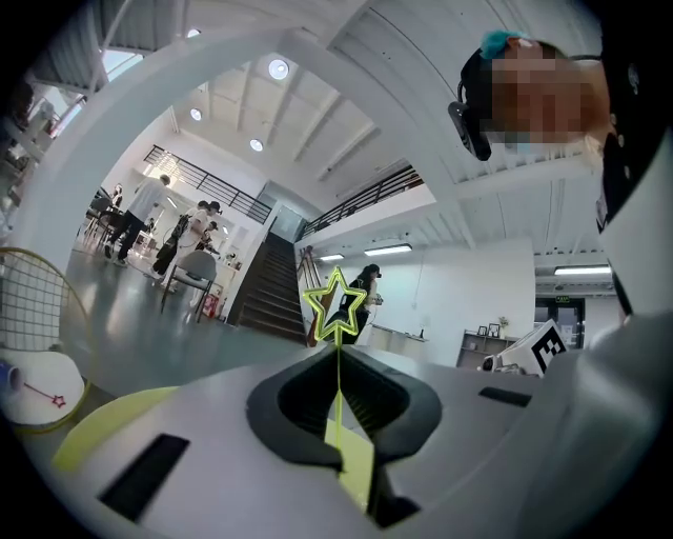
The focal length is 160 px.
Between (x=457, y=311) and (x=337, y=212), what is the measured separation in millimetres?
3828

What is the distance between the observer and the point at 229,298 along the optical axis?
1892mm

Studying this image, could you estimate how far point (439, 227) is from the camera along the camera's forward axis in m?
2.310

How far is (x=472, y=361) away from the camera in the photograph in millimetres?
1513

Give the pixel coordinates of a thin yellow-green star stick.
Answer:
[337, 307]

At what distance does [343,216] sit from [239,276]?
3068mm

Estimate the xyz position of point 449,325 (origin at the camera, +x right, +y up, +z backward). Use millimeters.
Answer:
(1655, -835, -1976)

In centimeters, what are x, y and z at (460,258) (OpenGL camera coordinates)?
(204.7, 17.6, -225.2)

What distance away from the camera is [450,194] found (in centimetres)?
146.5

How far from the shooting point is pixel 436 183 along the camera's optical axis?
4.633 feet

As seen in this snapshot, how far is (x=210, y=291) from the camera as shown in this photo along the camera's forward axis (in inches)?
72.10

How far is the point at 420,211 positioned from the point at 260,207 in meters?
5.793

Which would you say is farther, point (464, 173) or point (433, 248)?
point (433, 248)

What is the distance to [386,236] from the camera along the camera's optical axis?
3138mm

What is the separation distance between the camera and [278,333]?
2395 millimetres

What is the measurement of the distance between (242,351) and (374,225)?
100.48 inches

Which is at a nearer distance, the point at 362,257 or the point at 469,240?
the point at 469,240

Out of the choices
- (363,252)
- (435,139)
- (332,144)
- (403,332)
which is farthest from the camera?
(332,144)
